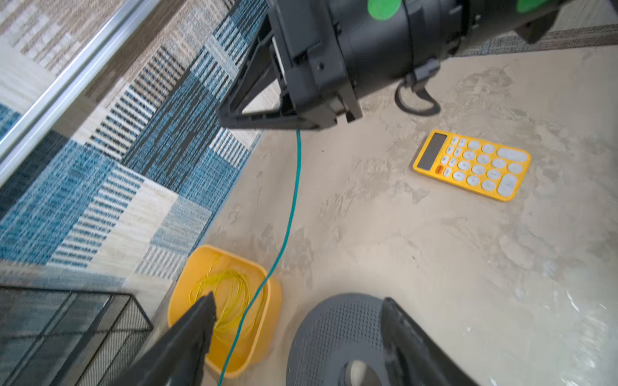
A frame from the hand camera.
Q1. If a level laser beam moves upward across the image from its bottom, which of the yellow calculator or the grey perforated spool does it cross first?
A1. the grey perforated spool

Q2. If the camera image is displayed rotated a half-turn, which side, left or right, would the yellow calculator be on relative to the grey perforated spool?
A2. left

Q3. If a hand at the photo's centre reaches for the yellow calculator, does it go right or left?
A3. right

Q4. To push the grey perforated spool toward the gripper, which side of it should your hand go on, right or left, as seen from the camera?
A4. right

Q5. If a level laser beam moves upward across the image from its bottom, which of the grey perforated spool or the yellow calculator does it cross first?
A5. the grey perforated spool

